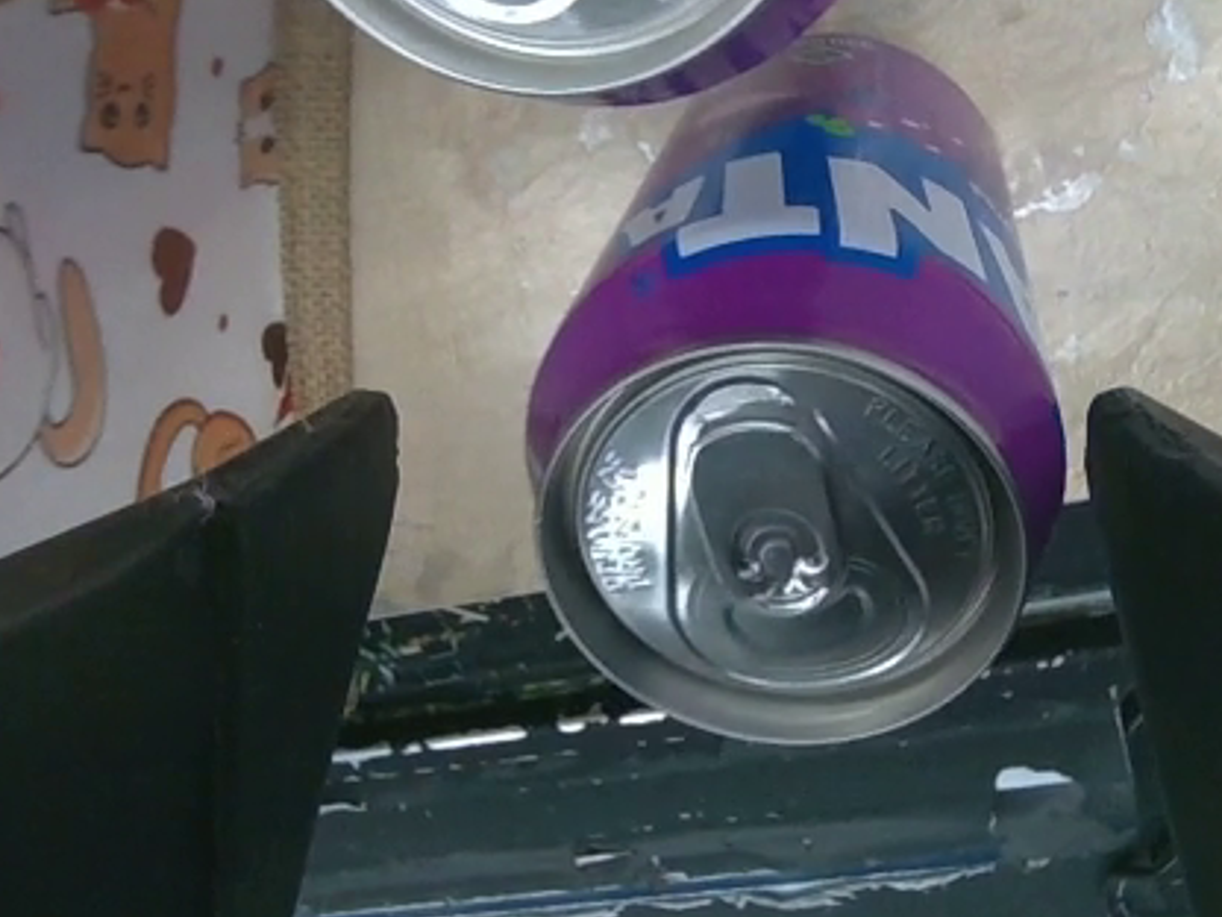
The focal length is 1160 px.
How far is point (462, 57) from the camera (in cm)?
10.6
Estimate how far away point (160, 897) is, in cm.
9.1
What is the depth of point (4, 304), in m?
0.151
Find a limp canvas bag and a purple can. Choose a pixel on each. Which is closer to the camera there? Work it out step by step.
Limp canvas bag: pixel (74, 286), depth ≈ 16.8 cm
Purple can: pixel (800, 427), depth ≈ 11.6 cm
Compare the depths: 11.6 < 16.8
Answer: purple can
